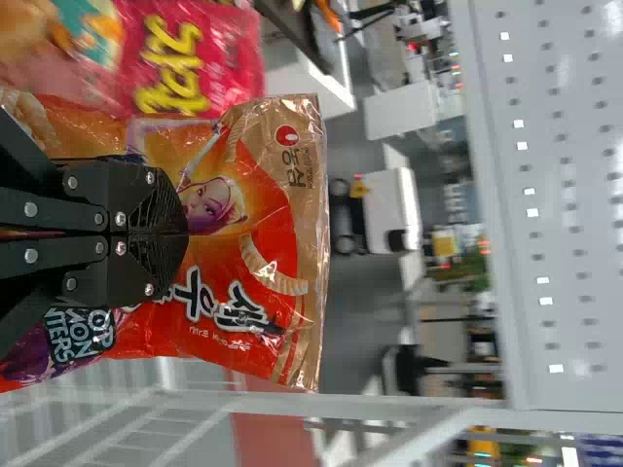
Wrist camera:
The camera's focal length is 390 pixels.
Q1. dist the surface at (437, 427) to the surface at (131, 30)? Round it. Tell me briefly.
A1. Best guess: 38 cm.

Q2. Would the surface at (539, 140) be farther from the viewpoint than the surface at (387, 379)? Answer yes or no.
A2. No.

Q3. distance from camera to the surface at (437, 427)? Round it. Answer in a sentence.
A3. The depth is 27 cm.

Q4. Depth-wise, which is further back, the surface at (568, 91) or the surface at (131, 30)? Answer in a sentence.
A4. The surface at (131, 30) is the farther one.

Q5. Report the depth value at the surface at (423, 104). Round it. Tell me briefly.
A5. Roughly 474 cm.

Q6. How far apart, point to point, are the surface at (387, 379) and the surface at (585, 97)? Round it. Tell me briefly.
A6. roughly 448 cm

Q7. Could you estimate how far the surface at (585, 97) is from the camera? Round it. Tell me briefly.
A7. 26 cm from the camera.

